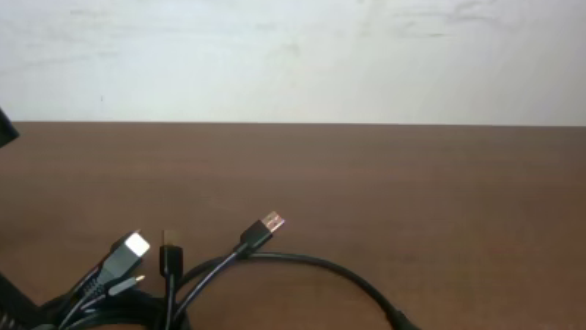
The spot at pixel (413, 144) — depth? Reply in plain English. Maybe 0.565 metres.
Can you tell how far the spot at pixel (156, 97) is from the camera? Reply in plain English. Approximately 0.643 metres.
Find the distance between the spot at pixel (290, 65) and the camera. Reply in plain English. Approximately 0.600 metres.
